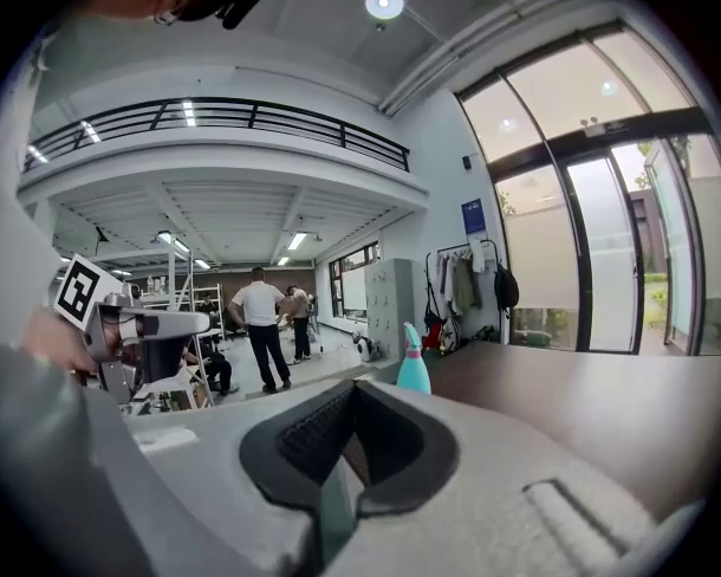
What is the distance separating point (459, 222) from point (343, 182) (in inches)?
63.78

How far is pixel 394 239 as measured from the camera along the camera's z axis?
11.004 ft

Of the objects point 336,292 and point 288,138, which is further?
point 336,292

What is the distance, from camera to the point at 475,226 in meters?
2.04

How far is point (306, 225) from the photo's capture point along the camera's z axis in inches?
137.63

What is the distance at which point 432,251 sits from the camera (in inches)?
104.64

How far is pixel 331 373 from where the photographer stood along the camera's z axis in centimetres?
263.1

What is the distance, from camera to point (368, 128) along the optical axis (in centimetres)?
245.8

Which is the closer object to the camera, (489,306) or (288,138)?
(288,138)

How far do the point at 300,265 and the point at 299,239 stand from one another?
246.9cm

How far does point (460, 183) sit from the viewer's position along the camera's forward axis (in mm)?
2126

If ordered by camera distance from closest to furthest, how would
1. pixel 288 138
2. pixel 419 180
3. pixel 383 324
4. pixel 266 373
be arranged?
pixel 288 138
pixel 266 373
pixel 419 180
pixel 383 324

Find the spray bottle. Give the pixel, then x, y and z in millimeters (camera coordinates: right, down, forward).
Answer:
(411,365), at (113, 169, 366)

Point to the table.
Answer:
[567, 401]

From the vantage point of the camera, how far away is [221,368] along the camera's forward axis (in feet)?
6.38

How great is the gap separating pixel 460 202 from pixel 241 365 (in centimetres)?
445.0

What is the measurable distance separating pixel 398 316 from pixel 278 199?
2.63m

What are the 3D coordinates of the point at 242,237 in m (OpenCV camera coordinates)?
(-2.611, -1.162, 3.493)

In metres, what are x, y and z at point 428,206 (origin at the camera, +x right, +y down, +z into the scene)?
(1.079, -1.308, 2.623)
